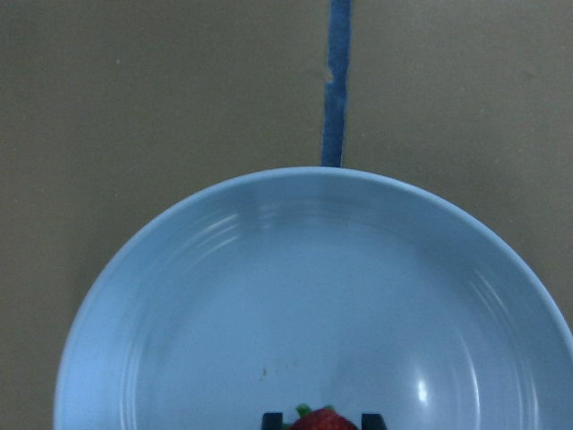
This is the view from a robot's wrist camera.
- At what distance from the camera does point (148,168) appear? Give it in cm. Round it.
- 18 cm.
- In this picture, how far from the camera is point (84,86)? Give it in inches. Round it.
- 7 in.
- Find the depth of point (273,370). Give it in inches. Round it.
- 7 in.
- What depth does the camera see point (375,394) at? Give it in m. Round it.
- 0.17 m.
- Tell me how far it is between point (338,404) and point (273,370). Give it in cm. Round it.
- 3 cm.
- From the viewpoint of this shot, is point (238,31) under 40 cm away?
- Yes.
